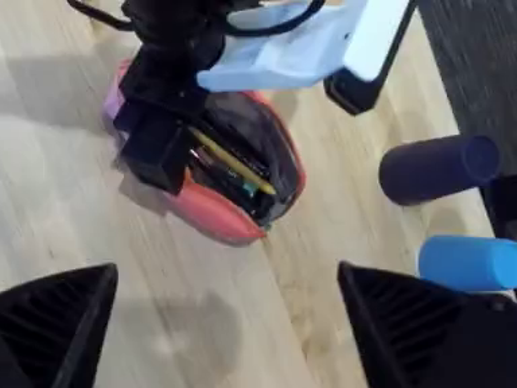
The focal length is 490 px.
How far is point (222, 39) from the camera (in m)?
0.341
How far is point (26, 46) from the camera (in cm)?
48.7
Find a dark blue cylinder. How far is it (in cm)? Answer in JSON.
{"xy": [435, 167], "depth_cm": 52.4}
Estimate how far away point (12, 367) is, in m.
0.121
